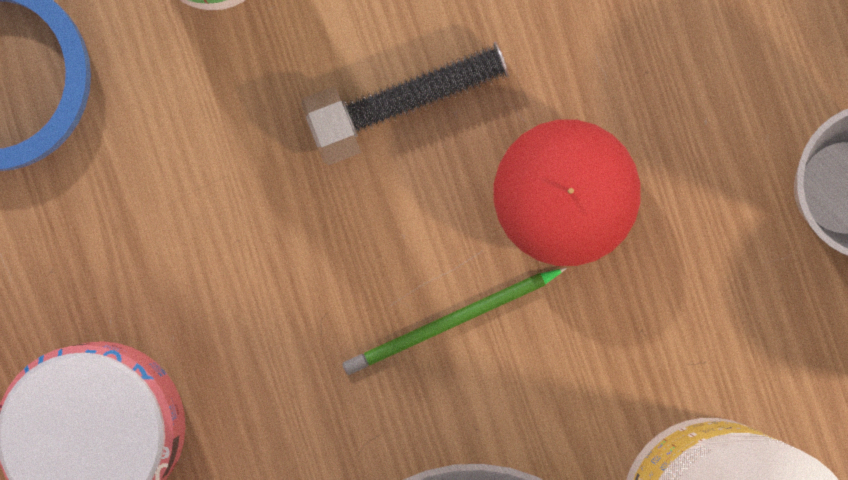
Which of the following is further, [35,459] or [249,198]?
[249,198]

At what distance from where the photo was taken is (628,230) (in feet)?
5.19

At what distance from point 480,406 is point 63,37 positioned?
0.28 metres

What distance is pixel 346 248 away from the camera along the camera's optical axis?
63.87 inches

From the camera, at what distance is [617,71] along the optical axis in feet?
5.33

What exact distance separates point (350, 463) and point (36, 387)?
18.6 centimetres

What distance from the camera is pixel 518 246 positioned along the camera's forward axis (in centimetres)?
158.3

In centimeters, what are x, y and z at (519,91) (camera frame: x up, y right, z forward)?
(7.5, 4.8, 162.3)

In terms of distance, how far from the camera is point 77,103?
1598 mm

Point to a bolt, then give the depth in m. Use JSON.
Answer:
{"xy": [346, 119], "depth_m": 1.592}

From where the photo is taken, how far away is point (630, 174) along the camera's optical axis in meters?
1.57

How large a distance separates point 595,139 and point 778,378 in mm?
162

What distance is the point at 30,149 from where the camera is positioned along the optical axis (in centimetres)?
159.8

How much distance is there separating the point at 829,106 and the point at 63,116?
38.4 cm

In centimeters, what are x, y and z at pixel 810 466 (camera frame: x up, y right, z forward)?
(-9.7, 16.6, 138.2)

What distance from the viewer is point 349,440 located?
1.62 m

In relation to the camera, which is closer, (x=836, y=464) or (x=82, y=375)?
(x=82, y=375)
